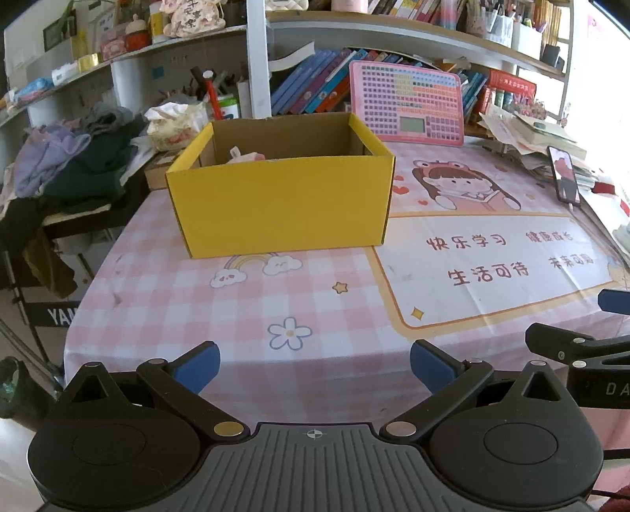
**Question:** Tell me how far into the scene point (222, 234) sits, measured from the camera. (Unit: centimeters) A rough figure will do. Answer in JSON.
**Answer:** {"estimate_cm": 33}

**Question:** What depth would a depth sensor at the camera report for point (220, 279)? (Unit: centimeters) A rough figure will do. Answer in JSON.
**Answer:** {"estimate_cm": 32}

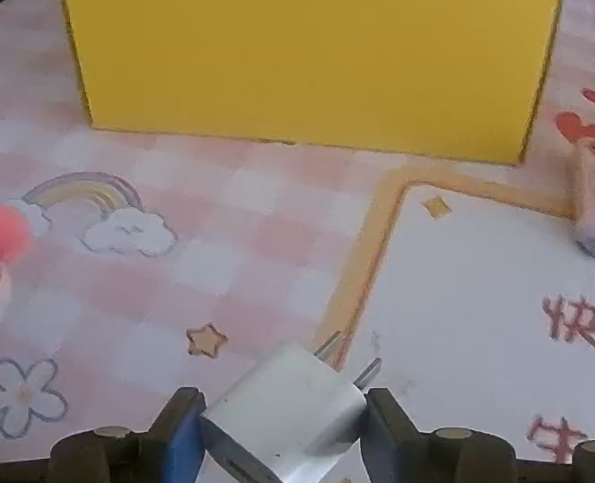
**Question:** Tell me how far into the scene point (52, 52) sits, measured from the camera. (Unit: centimeters) A rough figure will do. Answer in JSON.
**Answer:** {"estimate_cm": 44}

**Question:** What depth would a depth sensor at the camera report for point (301, 470)? (Unit: centimeters) A rough figure will do. Answer in JSON.
**Answer:** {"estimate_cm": 12}

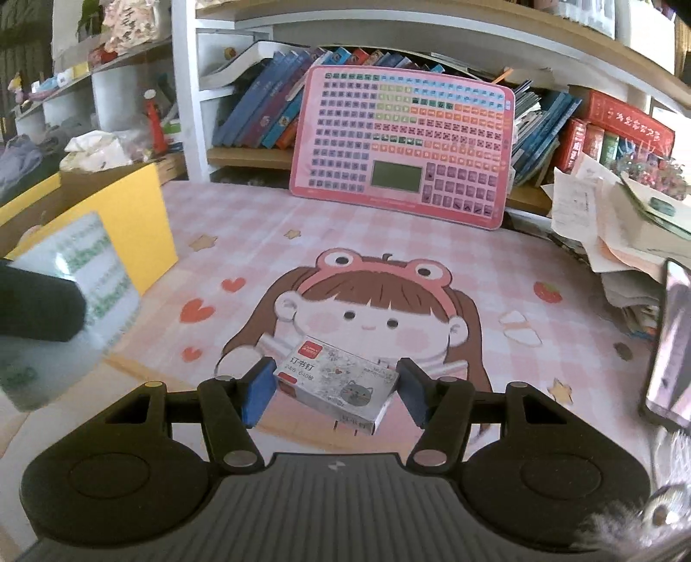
**Question:** Tell me how far into the scene point (573, 323) sits, measured from the camera. (Unit: centimeters) A rough figure will do. Answer in JSON.
**Answer:** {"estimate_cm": 27}

**Question:** What depth would a depth sensor at the camera report for point (339, 208)? (Unit: centimeters) A rough figure will do. Answer in JSON.
**Answer:** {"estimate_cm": 45}

